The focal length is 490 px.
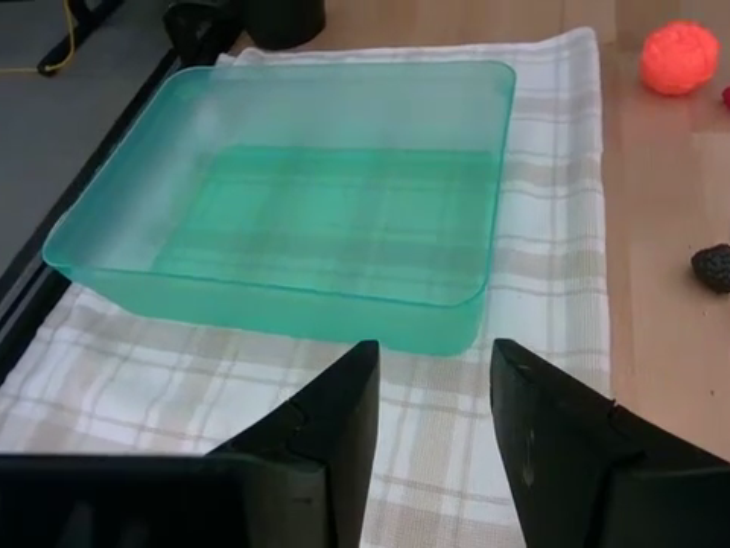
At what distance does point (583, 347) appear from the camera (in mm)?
256

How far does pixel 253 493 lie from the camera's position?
0.126 feet

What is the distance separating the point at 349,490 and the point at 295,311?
192 mm

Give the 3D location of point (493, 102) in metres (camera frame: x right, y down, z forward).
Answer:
(0.087, -0.115, 0.329)

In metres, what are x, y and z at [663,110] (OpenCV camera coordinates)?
(0.223, -0.122, 0.354)

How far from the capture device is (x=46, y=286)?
36.1 centimetres

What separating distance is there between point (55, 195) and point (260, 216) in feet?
5.946

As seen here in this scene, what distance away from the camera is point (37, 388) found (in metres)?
0.318

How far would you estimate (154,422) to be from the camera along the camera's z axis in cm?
28.7

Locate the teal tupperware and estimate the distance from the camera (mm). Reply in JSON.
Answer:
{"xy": [312, 213], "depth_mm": 357}

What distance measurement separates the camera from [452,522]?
0.226 m

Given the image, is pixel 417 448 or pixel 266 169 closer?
pixel 417 448

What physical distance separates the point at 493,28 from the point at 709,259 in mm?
308

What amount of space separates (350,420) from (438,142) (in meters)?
0.324

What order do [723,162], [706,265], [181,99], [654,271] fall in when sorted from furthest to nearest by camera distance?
[181,99]
[723,162]
[654,271]
[706,265]

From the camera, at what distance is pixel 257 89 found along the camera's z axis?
37.6cm

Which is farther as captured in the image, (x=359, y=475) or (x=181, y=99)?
(x=181, y=99)

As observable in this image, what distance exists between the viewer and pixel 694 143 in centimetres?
33.0
